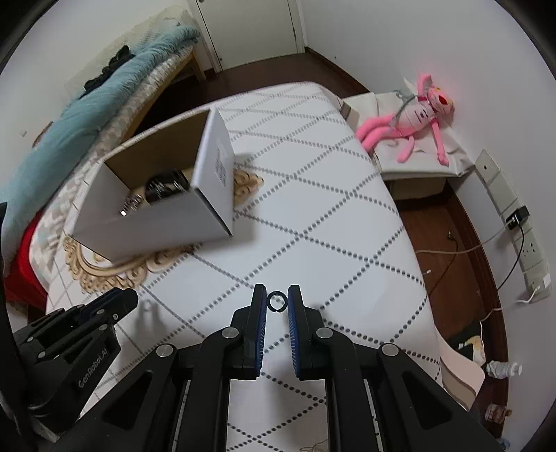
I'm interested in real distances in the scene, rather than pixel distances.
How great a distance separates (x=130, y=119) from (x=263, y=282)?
78.9 centimetres

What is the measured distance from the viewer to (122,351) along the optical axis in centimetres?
15.3

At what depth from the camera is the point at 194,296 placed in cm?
16.9

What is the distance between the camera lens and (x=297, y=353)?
0.069 m

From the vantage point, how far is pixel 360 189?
18.7cm

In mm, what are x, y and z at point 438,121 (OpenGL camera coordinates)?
(494, 349, -444)

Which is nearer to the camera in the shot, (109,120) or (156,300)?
(156,300)

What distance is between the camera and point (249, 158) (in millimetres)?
233

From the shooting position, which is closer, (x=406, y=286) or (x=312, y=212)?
(x=406, y=286)

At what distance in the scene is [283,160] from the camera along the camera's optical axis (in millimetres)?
222

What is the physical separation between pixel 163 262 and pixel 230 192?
96 millimetres

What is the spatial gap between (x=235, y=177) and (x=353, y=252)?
0.144 meters

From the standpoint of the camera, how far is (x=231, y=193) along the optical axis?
207mm

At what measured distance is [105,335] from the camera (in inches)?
3.36

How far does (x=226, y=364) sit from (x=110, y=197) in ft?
0.887

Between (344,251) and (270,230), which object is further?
(270,230)

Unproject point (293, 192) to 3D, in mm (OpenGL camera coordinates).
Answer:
(15, 42, -200)

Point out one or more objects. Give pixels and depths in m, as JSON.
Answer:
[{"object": "pink plush toy", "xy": [414, 118], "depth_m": 0.481}, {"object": "box", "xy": [156, 219], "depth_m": 0.150}, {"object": "round table", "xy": [330, 209], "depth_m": 0.184}]
